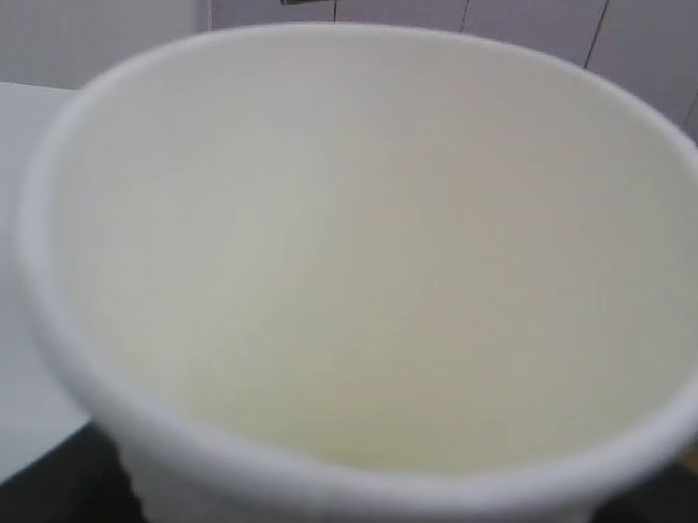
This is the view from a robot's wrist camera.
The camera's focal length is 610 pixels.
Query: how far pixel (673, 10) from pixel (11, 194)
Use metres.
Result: 1.614 m
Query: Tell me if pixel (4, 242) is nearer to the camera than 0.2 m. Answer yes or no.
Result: no
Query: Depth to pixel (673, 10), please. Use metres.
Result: 1.510 m
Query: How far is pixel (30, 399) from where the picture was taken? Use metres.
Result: 0.260 m
